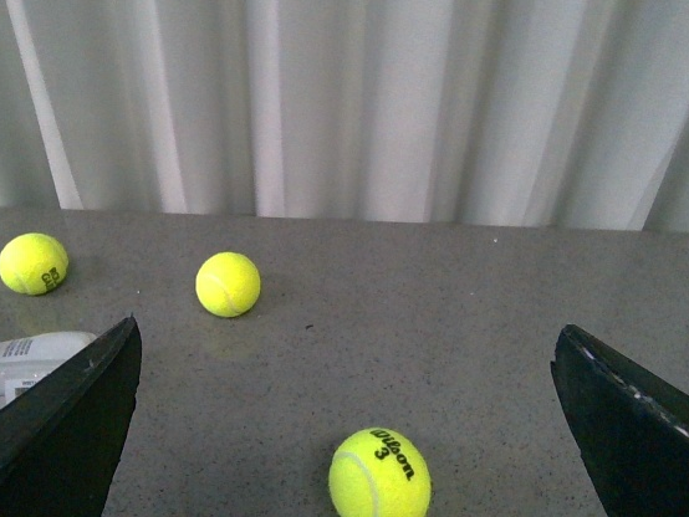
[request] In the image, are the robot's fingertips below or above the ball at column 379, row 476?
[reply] Above.
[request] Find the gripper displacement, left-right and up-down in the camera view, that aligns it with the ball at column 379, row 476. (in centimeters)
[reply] Right: 4.2 cm; down: 21.8 cm.
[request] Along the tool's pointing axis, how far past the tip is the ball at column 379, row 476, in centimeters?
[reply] ~11.0 cm.
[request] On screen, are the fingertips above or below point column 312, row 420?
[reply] Above.
